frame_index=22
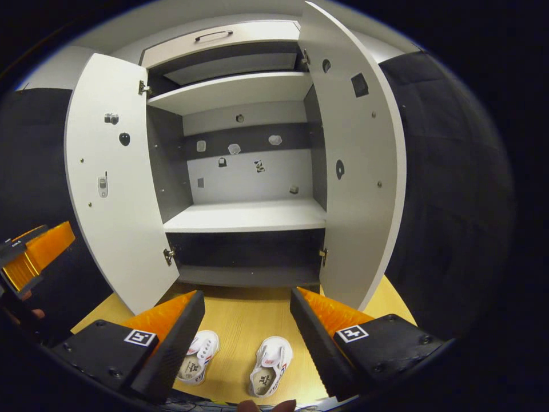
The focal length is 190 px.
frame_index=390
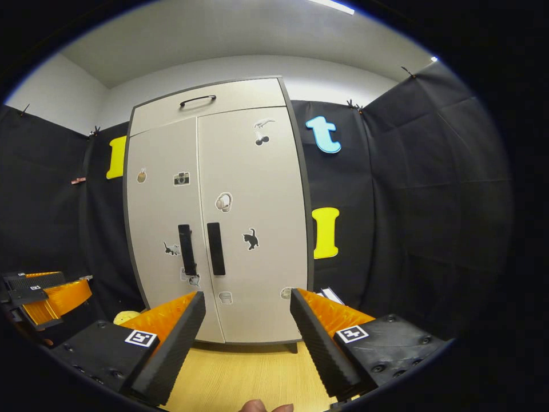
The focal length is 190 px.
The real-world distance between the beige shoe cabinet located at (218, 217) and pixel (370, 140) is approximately 1144 millimetres.
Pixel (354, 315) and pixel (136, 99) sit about 1737 millimetres from each other.
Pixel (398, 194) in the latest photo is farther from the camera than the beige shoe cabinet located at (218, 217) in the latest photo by 433 millimetres.
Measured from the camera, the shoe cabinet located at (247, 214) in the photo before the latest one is 561 millimetres away.
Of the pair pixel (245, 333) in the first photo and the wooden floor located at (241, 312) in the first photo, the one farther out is the wooden floor located at (241, 312) in the first photo.
